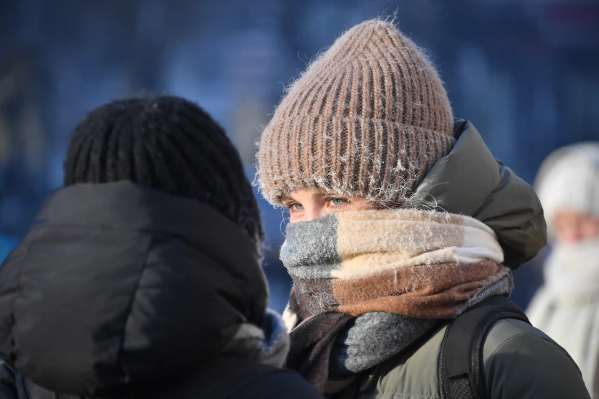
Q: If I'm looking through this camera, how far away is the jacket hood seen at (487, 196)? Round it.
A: ~46 inches
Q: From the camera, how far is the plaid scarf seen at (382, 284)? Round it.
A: ~43 inches
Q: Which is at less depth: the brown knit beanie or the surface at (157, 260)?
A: the surface at (157, 260)
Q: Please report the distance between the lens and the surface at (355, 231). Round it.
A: ~44 inches
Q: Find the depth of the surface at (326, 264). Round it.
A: ~45 inches
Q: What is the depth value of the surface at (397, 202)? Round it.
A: ~45 inches
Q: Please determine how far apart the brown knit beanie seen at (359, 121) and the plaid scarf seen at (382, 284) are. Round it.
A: ~9 inches
